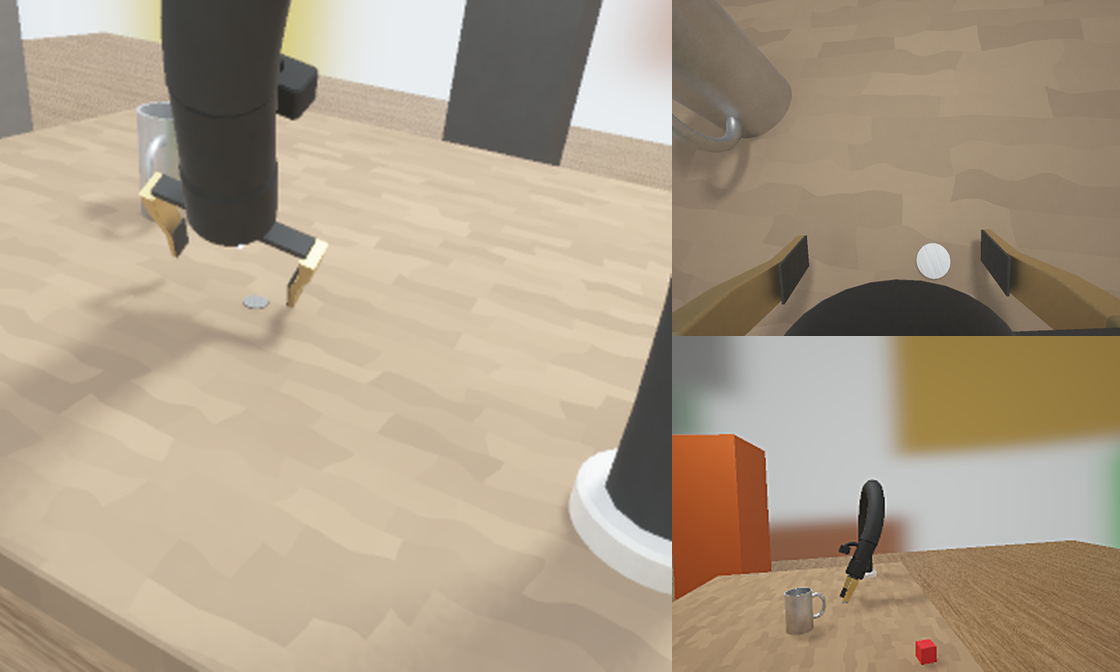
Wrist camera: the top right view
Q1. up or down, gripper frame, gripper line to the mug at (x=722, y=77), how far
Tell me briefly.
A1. Approximately 99 millimetres up.

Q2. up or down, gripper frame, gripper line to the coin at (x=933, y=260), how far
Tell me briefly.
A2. Approximately 12 millimetres down.

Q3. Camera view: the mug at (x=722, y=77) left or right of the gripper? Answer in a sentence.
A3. I'm going with left.

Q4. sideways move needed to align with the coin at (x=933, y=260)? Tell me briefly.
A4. Around 23 millimetres right.

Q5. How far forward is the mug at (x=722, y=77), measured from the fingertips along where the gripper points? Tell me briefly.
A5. Close to 37 millimetres.

